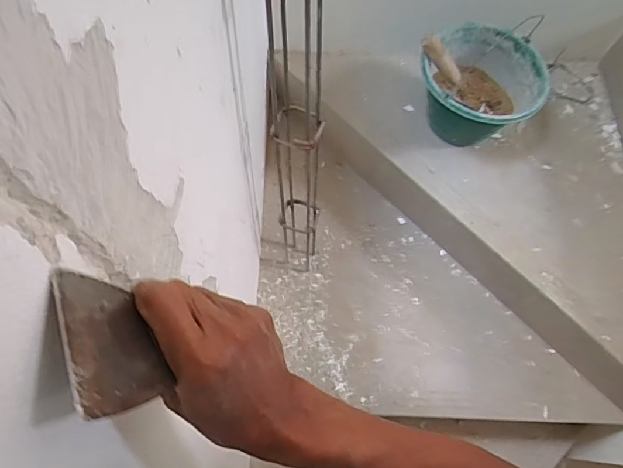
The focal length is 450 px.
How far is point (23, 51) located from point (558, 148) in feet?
3.755

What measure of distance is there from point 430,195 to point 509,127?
0.830 ft

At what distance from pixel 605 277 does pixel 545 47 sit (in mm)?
606

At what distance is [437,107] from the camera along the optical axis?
3.503 feet

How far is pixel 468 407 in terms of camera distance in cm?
107.7

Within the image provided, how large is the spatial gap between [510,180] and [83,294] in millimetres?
1033

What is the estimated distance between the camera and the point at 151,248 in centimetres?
35.5

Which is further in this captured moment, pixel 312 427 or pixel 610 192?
pixel 610 192

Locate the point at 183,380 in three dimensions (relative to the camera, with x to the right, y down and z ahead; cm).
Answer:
(-7.1, 8.1, 25.1)

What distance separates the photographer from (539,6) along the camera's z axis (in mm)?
1084

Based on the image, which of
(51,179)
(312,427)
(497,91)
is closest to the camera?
(51,179)

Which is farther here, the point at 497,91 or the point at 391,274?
the point at 391,274

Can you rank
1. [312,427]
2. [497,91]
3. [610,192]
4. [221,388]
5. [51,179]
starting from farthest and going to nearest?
[610,192], [497,91], [312,427], [221,388], [51,179]

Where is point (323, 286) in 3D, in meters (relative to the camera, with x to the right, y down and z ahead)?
(0.030, 0.131, 1.142)

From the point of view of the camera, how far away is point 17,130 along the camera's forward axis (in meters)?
0.186

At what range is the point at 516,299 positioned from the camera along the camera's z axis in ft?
3.494

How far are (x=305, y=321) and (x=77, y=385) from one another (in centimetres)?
92.4

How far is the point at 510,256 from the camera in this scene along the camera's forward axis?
0.985 meters

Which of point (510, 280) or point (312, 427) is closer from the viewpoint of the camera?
point (312, 427)

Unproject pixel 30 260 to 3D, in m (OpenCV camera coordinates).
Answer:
(-0.124, 0.012, 0.197)

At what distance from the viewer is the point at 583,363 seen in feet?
3.419

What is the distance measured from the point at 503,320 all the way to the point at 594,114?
550mm

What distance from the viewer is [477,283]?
44.64 inches
